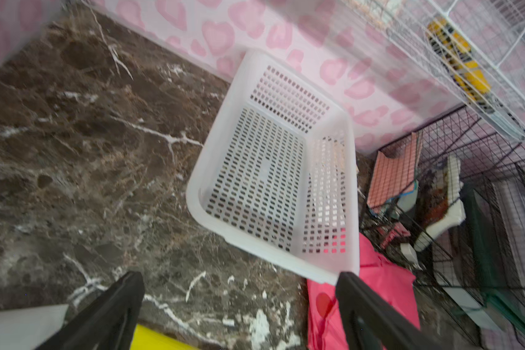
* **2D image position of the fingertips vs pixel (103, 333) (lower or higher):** higher
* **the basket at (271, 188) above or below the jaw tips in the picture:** above
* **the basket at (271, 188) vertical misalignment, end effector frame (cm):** 13.6 down
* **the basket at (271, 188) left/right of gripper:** right
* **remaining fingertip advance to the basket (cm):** 28.4
